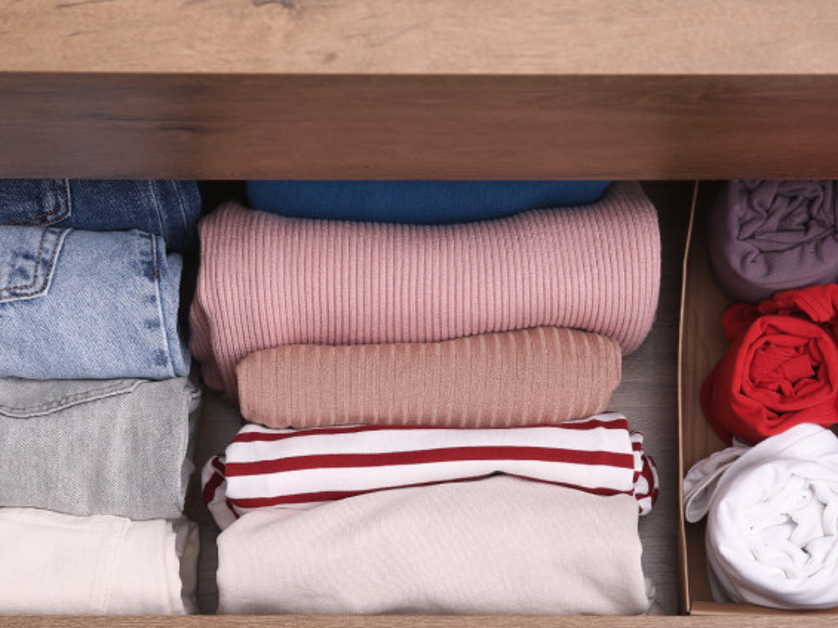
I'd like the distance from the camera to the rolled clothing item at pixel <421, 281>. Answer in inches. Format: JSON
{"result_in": 29.2}
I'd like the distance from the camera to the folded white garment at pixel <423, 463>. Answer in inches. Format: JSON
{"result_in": 29.6}
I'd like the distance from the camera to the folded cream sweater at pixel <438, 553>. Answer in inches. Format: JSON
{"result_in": 29.0}
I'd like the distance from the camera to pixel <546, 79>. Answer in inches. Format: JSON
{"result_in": 22.7}
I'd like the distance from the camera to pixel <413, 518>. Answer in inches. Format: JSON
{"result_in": 29.2}
